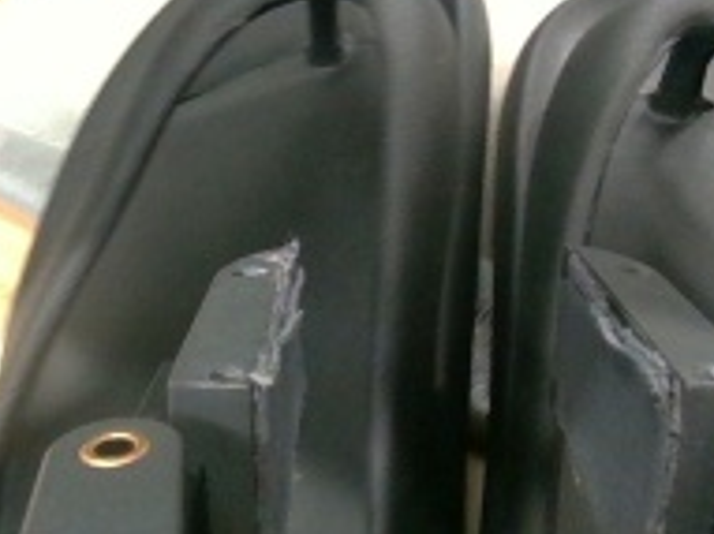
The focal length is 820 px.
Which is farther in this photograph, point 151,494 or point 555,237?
point 555,237

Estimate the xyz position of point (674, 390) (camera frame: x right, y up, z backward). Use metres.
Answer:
(0.028, -0.011, -0.072)

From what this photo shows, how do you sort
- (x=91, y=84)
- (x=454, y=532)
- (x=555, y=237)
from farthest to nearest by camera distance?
1. (x=91, y=84)
2. (x=555, y=237)
3. (x=454, y=532)

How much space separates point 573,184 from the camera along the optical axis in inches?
5.69

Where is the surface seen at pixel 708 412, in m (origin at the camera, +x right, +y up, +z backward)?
(0.031, -0.013, -0.070)

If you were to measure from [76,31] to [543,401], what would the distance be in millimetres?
251

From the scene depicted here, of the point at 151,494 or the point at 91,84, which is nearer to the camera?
the point at 151,494

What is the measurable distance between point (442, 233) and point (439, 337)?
0.062 feet

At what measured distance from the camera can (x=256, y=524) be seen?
74 mm

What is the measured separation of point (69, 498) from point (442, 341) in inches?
2.86

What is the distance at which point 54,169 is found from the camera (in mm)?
254

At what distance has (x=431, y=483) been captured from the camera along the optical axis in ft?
0.376

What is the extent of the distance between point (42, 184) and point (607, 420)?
0.690ft

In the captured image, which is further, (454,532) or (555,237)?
(555,237)

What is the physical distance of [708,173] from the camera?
0.194 meters

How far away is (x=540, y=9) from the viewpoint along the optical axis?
26.6 centimetres

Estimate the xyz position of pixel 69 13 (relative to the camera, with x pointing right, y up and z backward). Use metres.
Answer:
(-0.111, 0.098, -0.314)

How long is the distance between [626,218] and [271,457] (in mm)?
138

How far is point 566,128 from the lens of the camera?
0.157 meters

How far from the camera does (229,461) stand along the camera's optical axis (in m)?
0.074

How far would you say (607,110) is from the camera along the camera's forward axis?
0.509ft

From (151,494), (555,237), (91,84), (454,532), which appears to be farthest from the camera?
(91,84)
